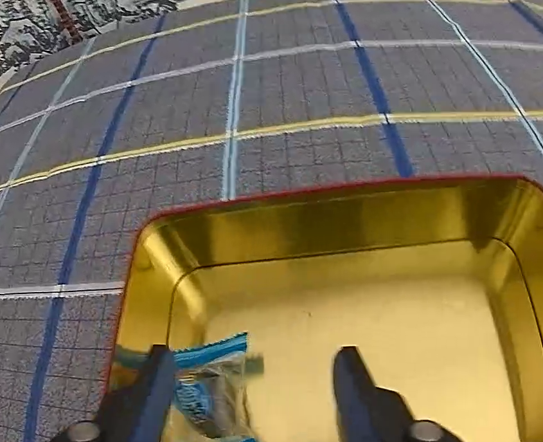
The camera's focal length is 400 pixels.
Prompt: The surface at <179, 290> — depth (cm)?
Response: It's about 18.5 centimeters away.

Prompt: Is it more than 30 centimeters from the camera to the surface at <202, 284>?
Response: no

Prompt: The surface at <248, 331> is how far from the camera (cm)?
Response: I'd say 17.8 centimeters.

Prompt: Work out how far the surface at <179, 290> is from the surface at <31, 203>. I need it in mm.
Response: I get 175 millimeters.

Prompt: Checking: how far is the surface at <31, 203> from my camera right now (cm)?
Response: That's 27.1 centimeters.

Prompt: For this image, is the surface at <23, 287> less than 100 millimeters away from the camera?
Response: no

